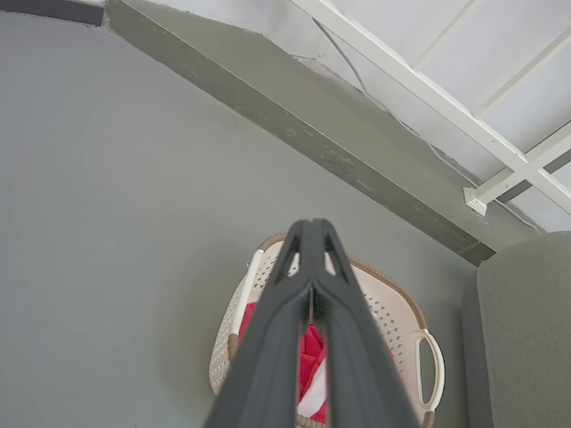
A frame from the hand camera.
camera to pixel (458,236) distance pls
Use centimetres. Digits only.
Answer: 87.1
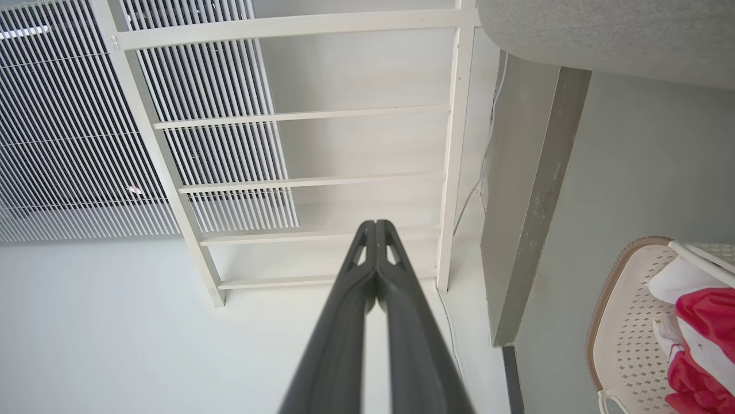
camera to pixel (229,135) distance pls
Use centimetres. Digits only.
Answer: 80.2
